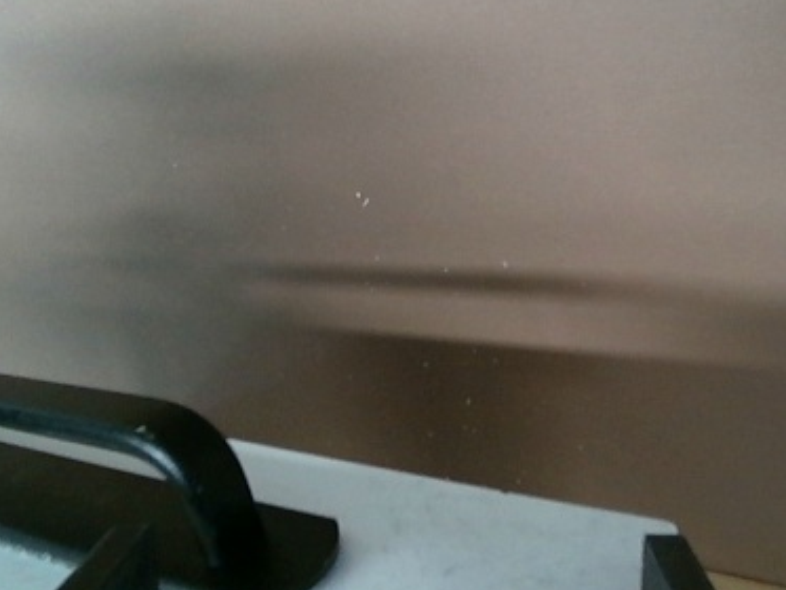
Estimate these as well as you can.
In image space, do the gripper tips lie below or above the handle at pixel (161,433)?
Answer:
Below
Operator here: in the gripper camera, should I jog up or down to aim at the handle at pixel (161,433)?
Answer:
Up
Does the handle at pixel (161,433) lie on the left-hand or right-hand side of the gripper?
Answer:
Left
